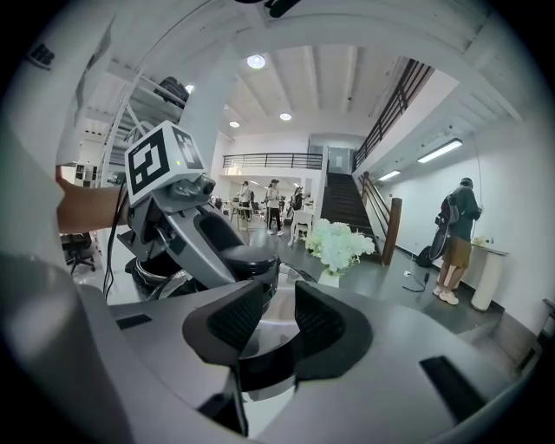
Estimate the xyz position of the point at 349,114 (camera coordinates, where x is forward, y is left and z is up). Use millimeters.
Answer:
(5277, -3633, 5247)

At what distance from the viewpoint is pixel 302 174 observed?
245.67 inches

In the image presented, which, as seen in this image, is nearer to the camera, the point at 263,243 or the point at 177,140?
the point at 177,140

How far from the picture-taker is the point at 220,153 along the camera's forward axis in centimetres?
675.5

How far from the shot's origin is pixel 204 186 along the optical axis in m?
0.147

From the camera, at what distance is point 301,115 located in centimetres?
603.9

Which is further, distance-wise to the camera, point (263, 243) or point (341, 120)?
point (341, 120)

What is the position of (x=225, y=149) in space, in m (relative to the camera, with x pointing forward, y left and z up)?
(6.942, 3.206, 3.961)

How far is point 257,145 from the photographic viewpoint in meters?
6.861

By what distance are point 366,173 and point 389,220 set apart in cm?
244.3

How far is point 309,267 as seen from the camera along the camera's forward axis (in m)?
1.912

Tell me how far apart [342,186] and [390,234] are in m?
3.059

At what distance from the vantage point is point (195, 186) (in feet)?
0.457

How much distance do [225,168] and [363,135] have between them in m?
7.699

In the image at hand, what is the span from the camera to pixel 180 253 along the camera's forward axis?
103mm

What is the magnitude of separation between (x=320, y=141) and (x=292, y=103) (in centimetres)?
250.0

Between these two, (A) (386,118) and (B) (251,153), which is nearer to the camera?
(A) (386,118)

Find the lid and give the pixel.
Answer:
(270, 334)
